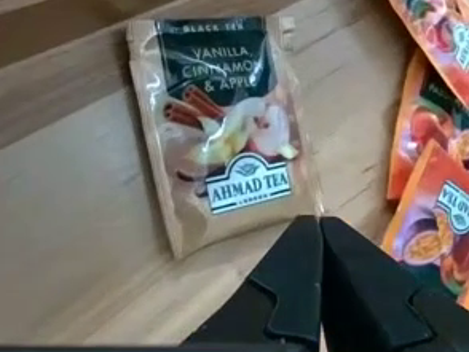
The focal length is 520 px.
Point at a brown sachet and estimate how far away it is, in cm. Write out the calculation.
Position in the image: (212, 75)
Opposite edges: (208, 20), (240, 232)
Span in the image = √((240 − 208)² + (232 − 20)²) = 214 px
Real span ≈ 7.5 cm
Distance = focal length × real span / span in the image = 520 × 7.5 / 214 = 18.2 cm
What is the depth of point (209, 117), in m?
0.176
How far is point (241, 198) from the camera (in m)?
0.177
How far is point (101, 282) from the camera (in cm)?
15.3
